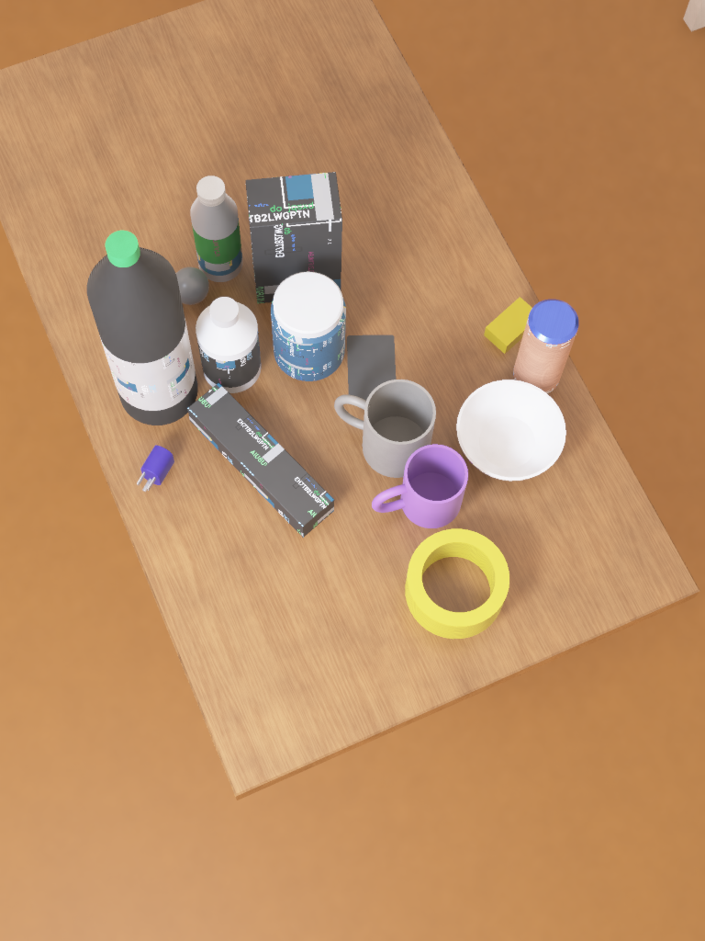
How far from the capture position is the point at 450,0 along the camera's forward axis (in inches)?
103.70

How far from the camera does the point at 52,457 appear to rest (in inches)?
89.61

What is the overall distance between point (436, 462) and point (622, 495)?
0.210 m

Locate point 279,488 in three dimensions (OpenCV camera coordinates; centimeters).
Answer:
(-7.7, 1.9, 149.6)

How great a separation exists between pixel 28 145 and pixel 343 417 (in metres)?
0.530

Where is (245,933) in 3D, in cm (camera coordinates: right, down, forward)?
(-15.2, 65.9, 200.9)

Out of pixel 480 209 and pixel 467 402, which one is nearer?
pixel 467 402

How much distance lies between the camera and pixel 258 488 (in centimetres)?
152.2

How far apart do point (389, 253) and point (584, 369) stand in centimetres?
78.9

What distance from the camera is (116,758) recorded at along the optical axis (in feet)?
6.883

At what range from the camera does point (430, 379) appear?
1.588 m

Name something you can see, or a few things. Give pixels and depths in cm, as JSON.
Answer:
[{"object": "box", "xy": [294, 229], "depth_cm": 148.0}, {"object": "bottle", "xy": [216, 231], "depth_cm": 152.7}]

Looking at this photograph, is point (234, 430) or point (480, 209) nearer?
point (234, 430)

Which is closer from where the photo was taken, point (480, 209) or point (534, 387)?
point (534, 387)

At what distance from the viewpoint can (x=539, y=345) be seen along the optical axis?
147.5 centimetres

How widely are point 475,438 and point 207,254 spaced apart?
363 millimetres

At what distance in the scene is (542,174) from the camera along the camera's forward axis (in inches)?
98.23

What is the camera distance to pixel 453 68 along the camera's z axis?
2576 millimetres
